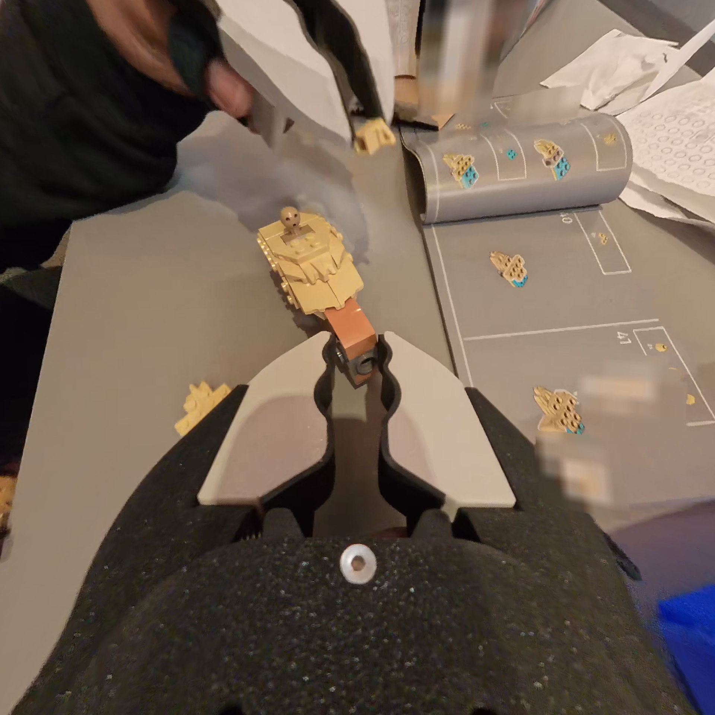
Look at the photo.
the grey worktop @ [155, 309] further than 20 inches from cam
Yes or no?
no

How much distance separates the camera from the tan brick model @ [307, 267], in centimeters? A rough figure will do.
Estimated at 14 centimeters.

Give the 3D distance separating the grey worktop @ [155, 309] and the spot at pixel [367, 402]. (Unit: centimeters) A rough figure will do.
16 centimeters

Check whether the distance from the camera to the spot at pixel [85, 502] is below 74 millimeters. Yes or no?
no

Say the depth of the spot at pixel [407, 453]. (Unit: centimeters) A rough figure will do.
Estimated at 7 centimeters.

